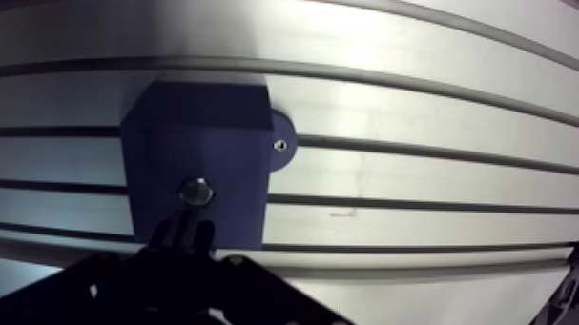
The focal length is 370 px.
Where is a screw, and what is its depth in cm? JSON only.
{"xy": [283, 143], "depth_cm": 24.0}
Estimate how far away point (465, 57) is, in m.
0.21
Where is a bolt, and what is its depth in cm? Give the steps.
Pixel: (195, 192)
Edges: (186, 181), (204, 204)
Span in the image = sqrt((204 - 186)^2 + (204 - 181)^2) = 29 px
True span: about 1.5 cm
Depth = focal length * true span / span in the image = 370 * 1.5 / 29 = 19.1 cm
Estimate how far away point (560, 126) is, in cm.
23.6
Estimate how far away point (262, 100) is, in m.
0.20
